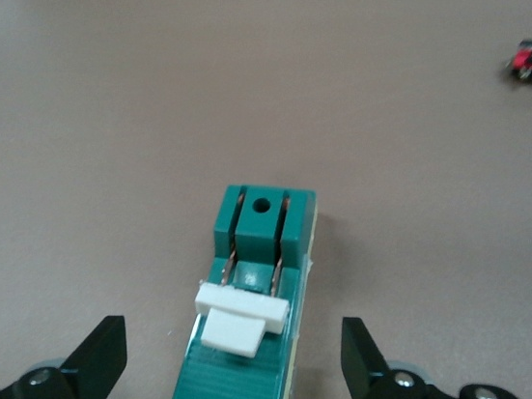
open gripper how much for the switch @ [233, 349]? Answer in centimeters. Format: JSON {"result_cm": 1.4}
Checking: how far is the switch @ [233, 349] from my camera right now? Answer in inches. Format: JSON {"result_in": 5.7}
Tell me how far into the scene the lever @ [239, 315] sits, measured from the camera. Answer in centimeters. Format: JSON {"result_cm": 15.3}
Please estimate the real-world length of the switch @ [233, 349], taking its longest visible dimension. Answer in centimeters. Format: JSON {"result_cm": 2.3}
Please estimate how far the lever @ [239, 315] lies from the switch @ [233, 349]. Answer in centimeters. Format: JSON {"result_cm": 1.3}
